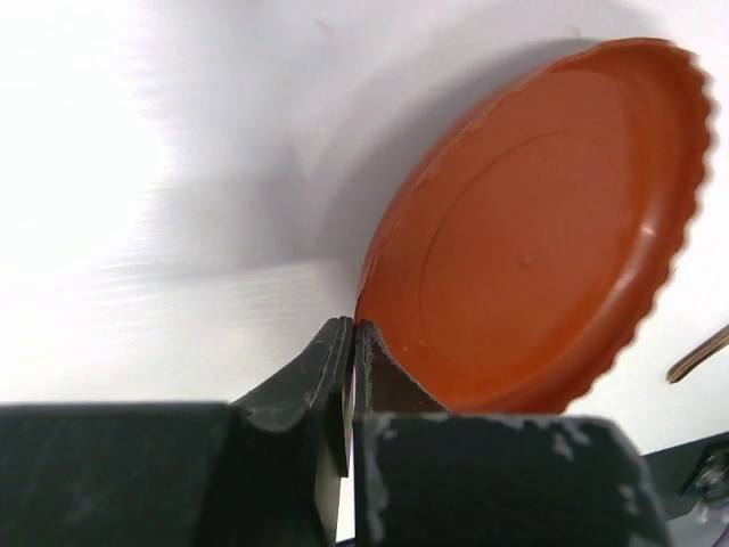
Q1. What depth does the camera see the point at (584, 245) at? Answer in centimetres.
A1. Roughly 20.7 cm.

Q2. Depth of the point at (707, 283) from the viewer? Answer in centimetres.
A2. 26.1 cm from the camera.

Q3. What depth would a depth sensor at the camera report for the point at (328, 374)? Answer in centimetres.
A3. Around 9.4 cm.

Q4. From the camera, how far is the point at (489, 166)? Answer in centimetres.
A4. About 16.8 cm.

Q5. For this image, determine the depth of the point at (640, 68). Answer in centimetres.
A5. Close to 16.6 cm.

